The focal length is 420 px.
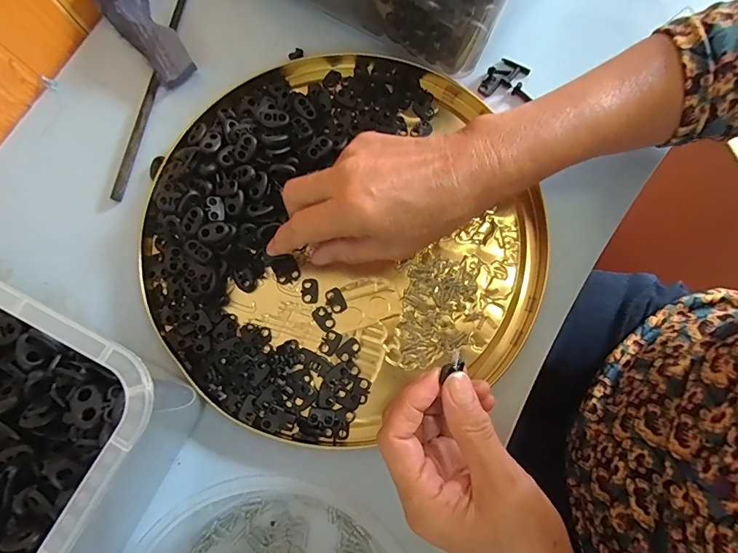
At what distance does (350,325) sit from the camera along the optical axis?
31.2cm

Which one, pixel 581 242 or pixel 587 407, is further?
pixel 587 407

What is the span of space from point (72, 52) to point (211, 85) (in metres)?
0.133

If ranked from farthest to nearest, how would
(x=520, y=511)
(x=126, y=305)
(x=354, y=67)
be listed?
(x=354, y=67)
(x=126, y=305)
(x=520, y=511)

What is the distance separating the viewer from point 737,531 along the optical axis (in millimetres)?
218

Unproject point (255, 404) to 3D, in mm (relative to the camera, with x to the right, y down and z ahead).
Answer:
(-80, 90, 294)

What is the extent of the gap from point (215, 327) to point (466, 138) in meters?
0.216

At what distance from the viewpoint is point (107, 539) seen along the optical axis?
27.8 centimetres

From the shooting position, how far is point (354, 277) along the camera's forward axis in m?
0.322

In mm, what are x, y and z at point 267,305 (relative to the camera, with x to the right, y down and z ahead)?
(-77, 22, 316)

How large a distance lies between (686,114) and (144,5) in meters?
0.435

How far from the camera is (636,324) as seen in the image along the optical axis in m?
0.405

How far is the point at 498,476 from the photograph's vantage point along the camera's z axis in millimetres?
209

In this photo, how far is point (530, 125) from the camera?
24.6 centimetres

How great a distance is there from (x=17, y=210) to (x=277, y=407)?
0.890 ft

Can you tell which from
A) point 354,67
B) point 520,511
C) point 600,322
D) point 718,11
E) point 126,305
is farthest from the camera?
point 600,322

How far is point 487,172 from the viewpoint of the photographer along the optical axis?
245mm

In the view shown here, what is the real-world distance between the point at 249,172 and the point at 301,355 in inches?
5.48

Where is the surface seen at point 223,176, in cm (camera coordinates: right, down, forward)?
(-10.9, -7.4, 31.2)

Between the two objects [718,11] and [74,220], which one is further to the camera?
[74,220]

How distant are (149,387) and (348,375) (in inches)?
6.04

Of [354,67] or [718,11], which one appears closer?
[718,11]

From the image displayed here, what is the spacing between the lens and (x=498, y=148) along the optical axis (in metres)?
0.246
